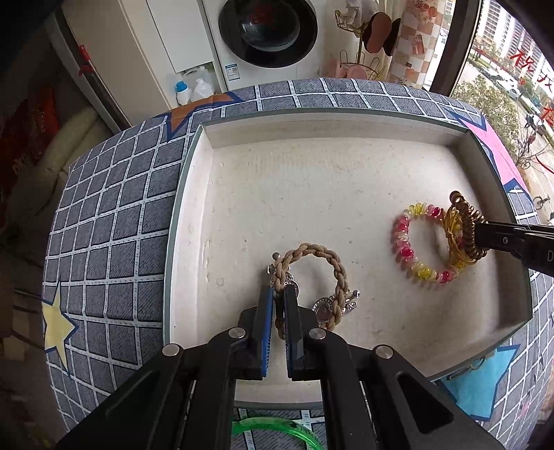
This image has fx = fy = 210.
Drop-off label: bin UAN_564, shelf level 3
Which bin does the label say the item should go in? Bin UAN_564
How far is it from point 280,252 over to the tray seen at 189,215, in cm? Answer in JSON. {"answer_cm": 7.1}
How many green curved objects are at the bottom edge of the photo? Just one
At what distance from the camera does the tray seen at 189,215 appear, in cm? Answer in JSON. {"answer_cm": 14.6}
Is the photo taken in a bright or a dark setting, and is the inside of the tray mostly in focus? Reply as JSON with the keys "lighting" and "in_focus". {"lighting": "bright", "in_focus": true}
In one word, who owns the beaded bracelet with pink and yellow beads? Unknown; the photo can't show who owns it.
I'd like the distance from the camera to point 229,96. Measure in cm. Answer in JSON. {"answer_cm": 22.0}
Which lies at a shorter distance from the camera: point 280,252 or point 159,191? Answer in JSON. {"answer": "point 280,252"}
